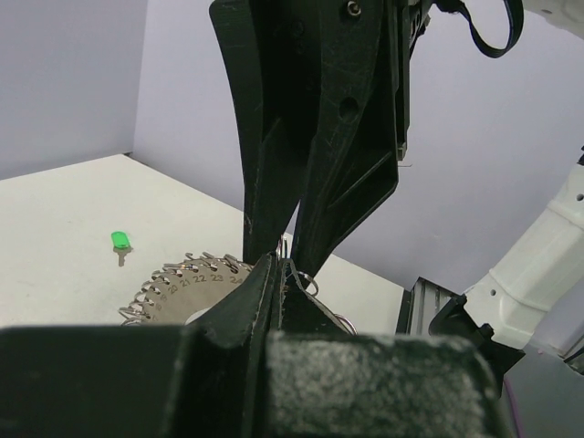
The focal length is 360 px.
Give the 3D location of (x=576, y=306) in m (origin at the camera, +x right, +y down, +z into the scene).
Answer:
(0.506, 0.147, 0.627)

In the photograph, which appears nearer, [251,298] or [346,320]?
[251,298]

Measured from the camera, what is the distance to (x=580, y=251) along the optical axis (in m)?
0.330

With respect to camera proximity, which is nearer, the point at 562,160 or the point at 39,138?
the point at 562,160

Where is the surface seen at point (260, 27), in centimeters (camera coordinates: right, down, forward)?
(-1.2, -7.9, 14.4)

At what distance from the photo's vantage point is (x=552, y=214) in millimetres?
346

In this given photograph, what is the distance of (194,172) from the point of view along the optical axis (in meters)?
0.841

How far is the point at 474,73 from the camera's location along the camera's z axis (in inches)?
22.73

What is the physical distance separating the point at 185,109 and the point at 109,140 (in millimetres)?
189

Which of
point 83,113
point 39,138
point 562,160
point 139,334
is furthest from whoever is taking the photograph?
point 83,113

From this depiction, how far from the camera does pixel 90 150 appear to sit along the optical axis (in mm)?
771

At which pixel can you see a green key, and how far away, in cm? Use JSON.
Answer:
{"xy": [119, 241], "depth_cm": 55.5}

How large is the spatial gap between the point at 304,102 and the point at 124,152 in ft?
2.697

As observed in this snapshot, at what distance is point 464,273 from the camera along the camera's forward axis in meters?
0.695

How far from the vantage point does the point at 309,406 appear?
3.0 cm

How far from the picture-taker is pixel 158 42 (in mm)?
765

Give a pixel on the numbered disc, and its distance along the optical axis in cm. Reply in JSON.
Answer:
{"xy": [187, 285], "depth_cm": 18.2}

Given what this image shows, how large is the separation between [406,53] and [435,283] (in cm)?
64.8

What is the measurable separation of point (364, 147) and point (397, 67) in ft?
0.125
